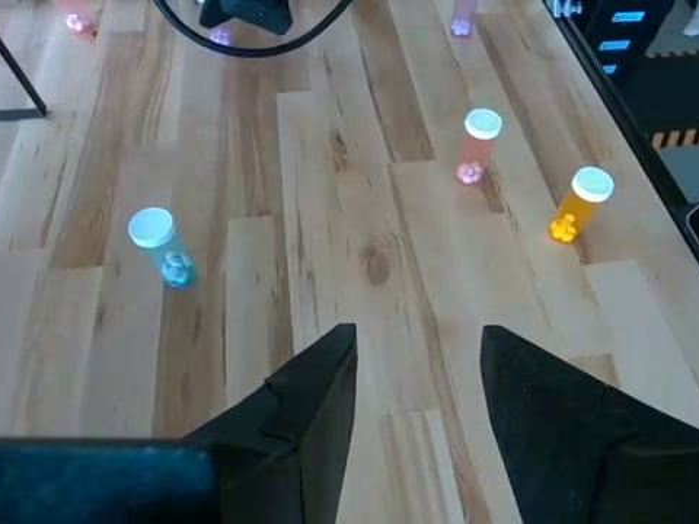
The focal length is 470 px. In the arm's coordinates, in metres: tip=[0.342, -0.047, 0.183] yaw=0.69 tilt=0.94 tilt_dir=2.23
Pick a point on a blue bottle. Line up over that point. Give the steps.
Blue bottle: pixel (153, 232)
Going straight down, the gripper lands at: (390, 486)
Offset right in the picture ≈ -0.147 m
Offset up in the picture ≈ 0.131 m
Picture right, in the arm's axes = (cos(yaw), sin(yaw)) = (cos(0.69), sin(0.69)) = (0.771, 0.637)
Picture up, in the arm's axes = (-sin(yaw), cos(yaw)) = (-0.637, 0.771)
Move = offset right · picture right + offset up · picture up = -0.147 · (0.771, 0.637) + 0.131 · (-0.637, 0.771) = (-0.197, 0.007) m
New position = tip + move = (0.342, -0.047) + (-0.197, 0.007) = (0.145, -0.040) m
Distance to move = √((-0.197)² + 0.007²) = 0.197 m
Lined up to begin with (within 0.02 m)? 0.197 ≥ 0.02, so no
